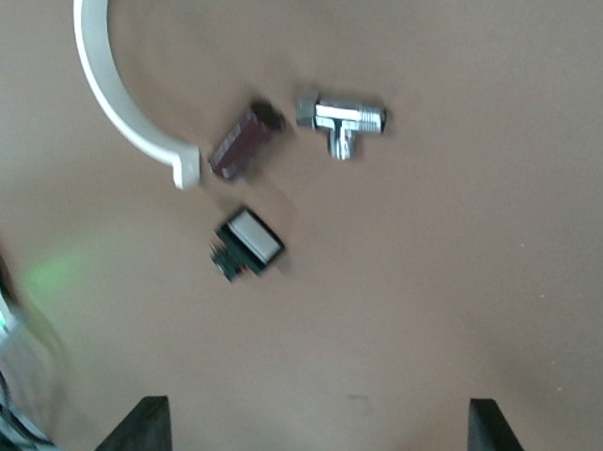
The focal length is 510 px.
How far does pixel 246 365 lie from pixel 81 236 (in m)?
0.204

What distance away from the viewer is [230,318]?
1.573 ft

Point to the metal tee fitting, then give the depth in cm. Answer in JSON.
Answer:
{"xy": [343, 120], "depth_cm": 32.7}

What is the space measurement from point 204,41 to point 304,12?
3.18 inches

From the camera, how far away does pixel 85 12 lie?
37.6 cm

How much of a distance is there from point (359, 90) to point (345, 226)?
10.3 cm

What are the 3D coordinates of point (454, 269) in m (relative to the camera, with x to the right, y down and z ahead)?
(0.112, 0.032, 0.360)

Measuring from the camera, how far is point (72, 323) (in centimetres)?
58.8

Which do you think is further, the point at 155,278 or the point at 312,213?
the point at 155,278

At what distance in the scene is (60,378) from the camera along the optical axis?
25.63 inches

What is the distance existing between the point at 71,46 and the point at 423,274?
328 mm

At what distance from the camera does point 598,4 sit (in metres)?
0.256

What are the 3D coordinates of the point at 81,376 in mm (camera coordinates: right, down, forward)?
(-262, 181, 629)

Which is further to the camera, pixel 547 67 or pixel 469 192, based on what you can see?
pixel 469 192

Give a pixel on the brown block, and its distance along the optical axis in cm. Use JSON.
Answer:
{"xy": [246, 138], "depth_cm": 35.8}

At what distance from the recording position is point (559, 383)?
36.4cm

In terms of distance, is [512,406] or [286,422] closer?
[512,406]

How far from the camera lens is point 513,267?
34.0 centimetres

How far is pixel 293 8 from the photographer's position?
12.93 inches
